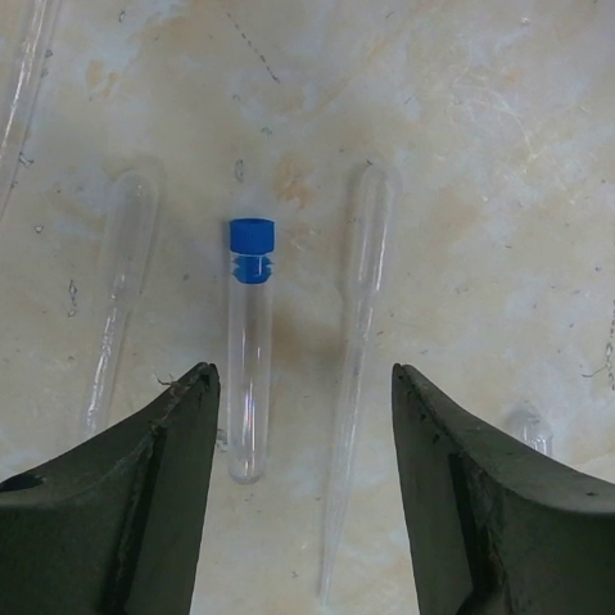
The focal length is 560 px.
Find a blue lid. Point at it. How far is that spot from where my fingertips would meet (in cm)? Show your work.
Where the fingertips would meet: pixel (304, 379), depth ≈ 14.9 cm
Blue lid: pixel (252, 230), depth ≈ 15.4 cm
Ahead = object depth - fingertip depth = 15.4 - 14.9 = 0.5 cm
Right of the fingertips ≈ -1.4 cm
Down from the fingertips ≈ -4.1 cm
Straight-line distance = √(ahead² + right² + down²) = √(0.5² + (-1.4)² + (-4.1)²) = 4.4 cm
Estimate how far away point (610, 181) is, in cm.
16.6
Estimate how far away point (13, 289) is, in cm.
16.2
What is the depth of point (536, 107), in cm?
15.8
